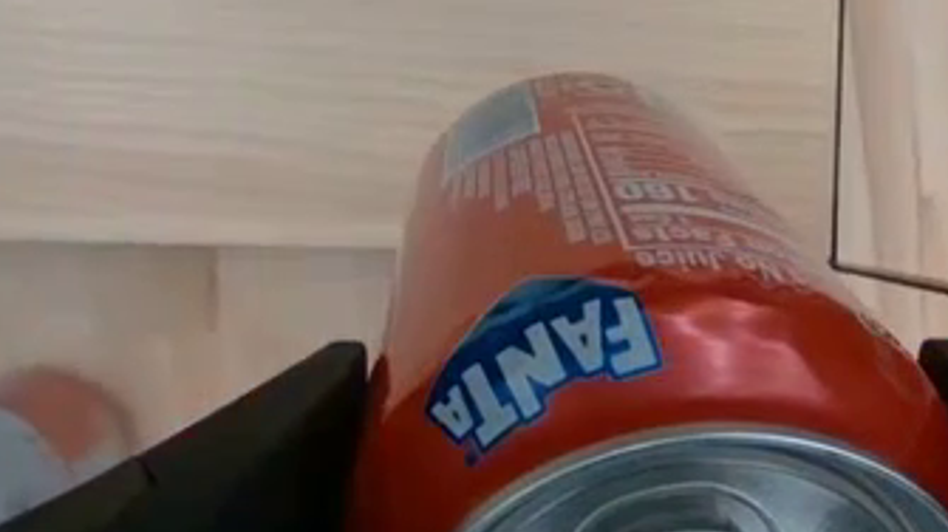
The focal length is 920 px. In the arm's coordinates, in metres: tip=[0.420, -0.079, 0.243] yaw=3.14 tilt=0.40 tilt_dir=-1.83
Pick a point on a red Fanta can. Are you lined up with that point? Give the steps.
Red Fanta can: pixel (646, 408)
Where the gripper would land: (660, 373)
Gap right in the picture ≈ -0.009 m
Gap up in the picture ≈ 0.003 m
Picture right, in the arm's axes = (cos(yaw), sin(yaw)) = (cos(3.14), sin(3.14)) = (-1.000, 0.002)
Picture up, in the arm's axes = (-sin(yaw), cos(yaw)) = (-0.002, -1.000)
Move = gap right × picture right + gap up × picture up = -0.009 × (-1.000, 0.002) + 0.003 × (-0.002, -1.000) = (0.009, -0.003) m
New position = tip + move = (0.420, -0.079) + (0.009, -0.003) = (0.429, -0.082) m
Distance to move = √(0.009² + (-0.003)²) = 0.009 m
Lined up (within 0.02 m)? 0.009 < 0.02, so yes
